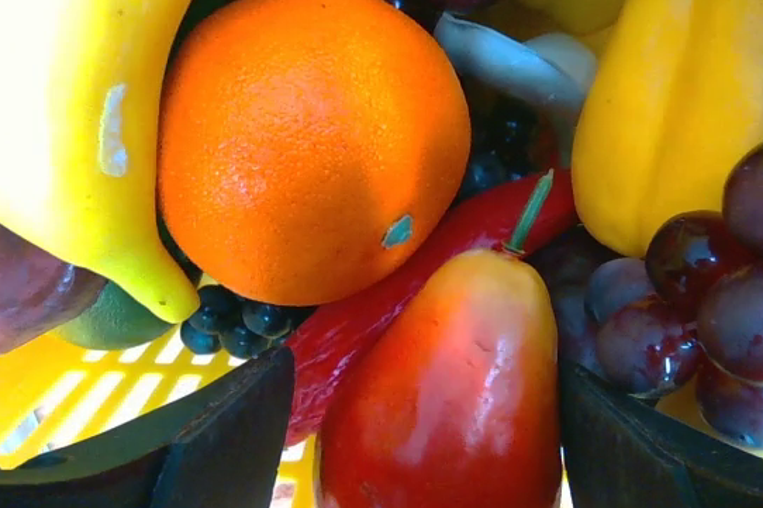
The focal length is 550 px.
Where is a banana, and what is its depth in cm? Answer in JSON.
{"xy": [65, 107], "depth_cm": 8.8}
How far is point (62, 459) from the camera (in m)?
0.07
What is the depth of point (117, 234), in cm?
10.6
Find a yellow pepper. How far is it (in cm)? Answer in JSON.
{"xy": [697, 93], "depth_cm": 11.2}
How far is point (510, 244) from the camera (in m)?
0.15
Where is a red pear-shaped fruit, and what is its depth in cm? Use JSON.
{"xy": [437, 431], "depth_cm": 11.5}
